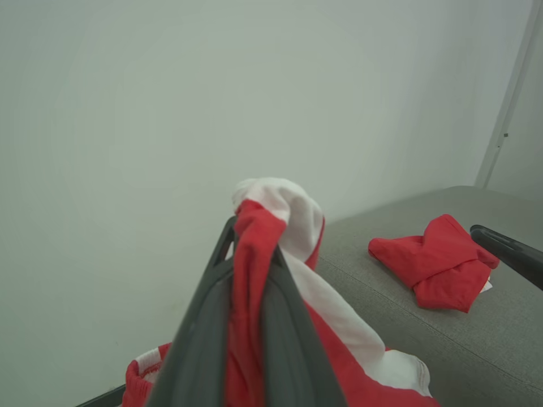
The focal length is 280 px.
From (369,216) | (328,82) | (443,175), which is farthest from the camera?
(443,175)

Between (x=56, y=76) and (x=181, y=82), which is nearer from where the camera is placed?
(x=56, y=76)

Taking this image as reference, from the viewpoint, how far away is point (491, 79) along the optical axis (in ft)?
3.78

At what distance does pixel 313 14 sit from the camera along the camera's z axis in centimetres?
53.5

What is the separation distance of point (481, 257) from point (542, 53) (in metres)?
1.13

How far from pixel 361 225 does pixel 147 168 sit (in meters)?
0.53

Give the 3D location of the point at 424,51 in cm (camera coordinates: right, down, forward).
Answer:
(41.8, -41.8, 79.4)

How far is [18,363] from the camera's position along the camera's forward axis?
40.1cm

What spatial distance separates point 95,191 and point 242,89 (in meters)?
0.31

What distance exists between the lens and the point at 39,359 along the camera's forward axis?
0.42m

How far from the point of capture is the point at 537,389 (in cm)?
35.9

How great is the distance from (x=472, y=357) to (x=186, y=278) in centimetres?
50.7

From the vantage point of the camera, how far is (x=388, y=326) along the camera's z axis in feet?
1.57

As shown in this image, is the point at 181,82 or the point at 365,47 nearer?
the point at 181,82

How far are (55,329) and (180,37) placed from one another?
527 millimetres

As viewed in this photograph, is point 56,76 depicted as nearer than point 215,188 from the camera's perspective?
Yes

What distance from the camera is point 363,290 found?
525mm

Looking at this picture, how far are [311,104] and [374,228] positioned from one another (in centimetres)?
33.9

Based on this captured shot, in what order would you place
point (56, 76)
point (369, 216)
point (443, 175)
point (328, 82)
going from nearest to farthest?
point (56, 76) → point (328, 82) → point (369, 216) → point (443, 175)

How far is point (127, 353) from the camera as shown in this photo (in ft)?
1.77

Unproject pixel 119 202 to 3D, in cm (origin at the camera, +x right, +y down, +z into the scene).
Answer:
(-25.1, -0.2, 43.1)

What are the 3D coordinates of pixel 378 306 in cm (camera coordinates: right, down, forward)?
(19.1, 18.4, 49.8)

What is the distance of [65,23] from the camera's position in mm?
313
